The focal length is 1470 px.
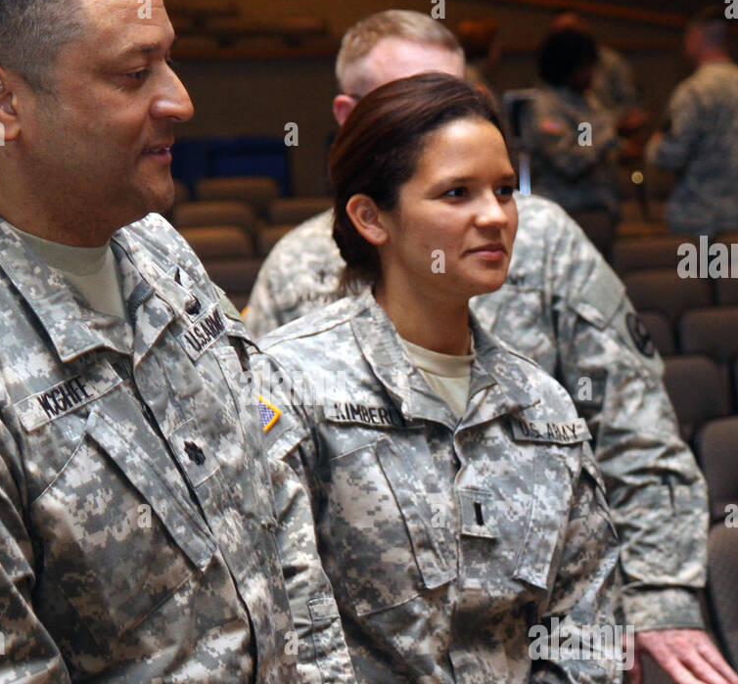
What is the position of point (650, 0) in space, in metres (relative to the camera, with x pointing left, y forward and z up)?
(-2.09, 11.31, 2.54)

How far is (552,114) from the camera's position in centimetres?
603

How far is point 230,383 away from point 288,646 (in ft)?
0.77

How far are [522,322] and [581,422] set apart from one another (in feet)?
1.27

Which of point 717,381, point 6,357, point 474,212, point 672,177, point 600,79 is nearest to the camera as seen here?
point 6,357

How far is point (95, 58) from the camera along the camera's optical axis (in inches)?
43.7

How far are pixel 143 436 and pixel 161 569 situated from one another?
0.34 ft

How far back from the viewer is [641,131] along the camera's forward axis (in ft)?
31.6

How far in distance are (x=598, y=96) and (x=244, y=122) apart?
260 cm

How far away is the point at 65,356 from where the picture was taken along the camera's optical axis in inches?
43.3

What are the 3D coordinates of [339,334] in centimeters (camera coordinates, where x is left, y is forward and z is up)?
(3, 161, 1)

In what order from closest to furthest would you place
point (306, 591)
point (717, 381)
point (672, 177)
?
1. point (306, 591)
2. point (717, 381)
3. point (672, 177)

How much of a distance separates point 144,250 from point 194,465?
0.76 feet

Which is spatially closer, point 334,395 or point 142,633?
point 142,633

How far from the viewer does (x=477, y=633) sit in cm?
151

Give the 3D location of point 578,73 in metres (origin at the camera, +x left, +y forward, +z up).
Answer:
(-0.83, 5.99, 1.06)

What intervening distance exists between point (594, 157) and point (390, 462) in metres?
5.00

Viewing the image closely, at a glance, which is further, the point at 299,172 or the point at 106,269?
the point at 299,172

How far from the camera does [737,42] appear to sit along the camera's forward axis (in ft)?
34.7

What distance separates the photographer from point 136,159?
3.70ft

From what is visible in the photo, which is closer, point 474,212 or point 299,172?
point 474,212

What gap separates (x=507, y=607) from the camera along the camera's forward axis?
150 centimetres

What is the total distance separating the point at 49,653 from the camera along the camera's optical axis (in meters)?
1.04
